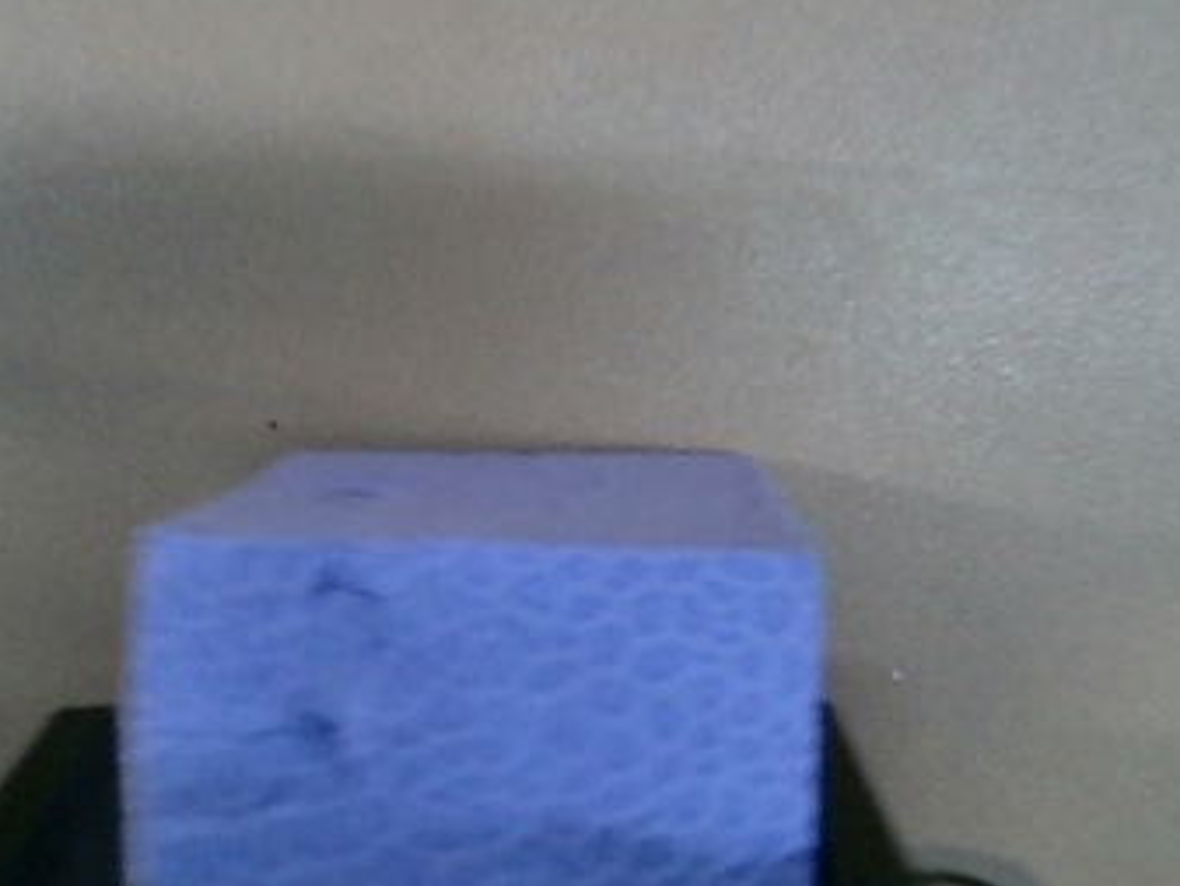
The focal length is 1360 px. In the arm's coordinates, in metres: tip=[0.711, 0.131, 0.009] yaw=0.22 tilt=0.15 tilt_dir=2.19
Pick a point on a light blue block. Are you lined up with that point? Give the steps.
Light blue block: pixel (470, 716)
Spot straight below the gripper: (447, 744)
Error right in the image ~ 0.009 m
Error up in the image ~ 0.021 m
Image right, in the arm's axes = (cos(yaw), sin(yaw)) = (cos(0.22), sin(0.22)) = (0.976, 0.218)
Image up, in the arm's axes = (-sin(yaw), cos(yaw)) = (-0.218, 0.976)
Move = error right * image right + error up * image up = 0.009 * (0.976, 0.218) + 0.021 * (-0.218, 0.976) = (0.004, 0.022) m
Goal = tip + move = (0.711, 0.131) + (0.004, 0.022) = (0.715, 0.153) m
Distance to move = sqrt(0.004**2 + 0.022**2) = 0.022 m
Lined up (within 0.02 m)? 0.022 >= 0.02, so no
